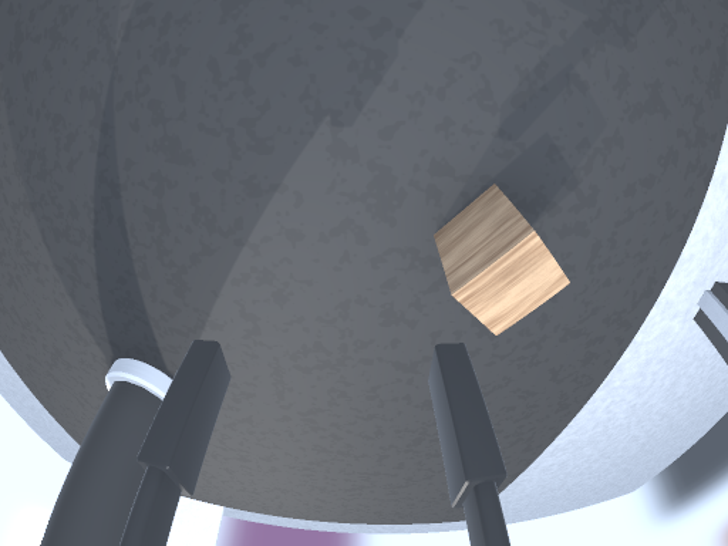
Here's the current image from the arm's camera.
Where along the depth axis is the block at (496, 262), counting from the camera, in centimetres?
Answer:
13.0cm.
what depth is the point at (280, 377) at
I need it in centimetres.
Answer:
25.7cm.
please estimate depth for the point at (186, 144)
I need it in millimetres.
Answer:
154mm.
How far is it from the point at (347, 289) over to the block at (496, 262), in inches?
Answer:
3.9in.
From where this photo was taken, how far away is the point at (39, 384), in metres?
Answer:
0.327m.
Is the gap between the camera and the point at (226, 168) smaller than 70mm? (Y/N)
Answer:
N.
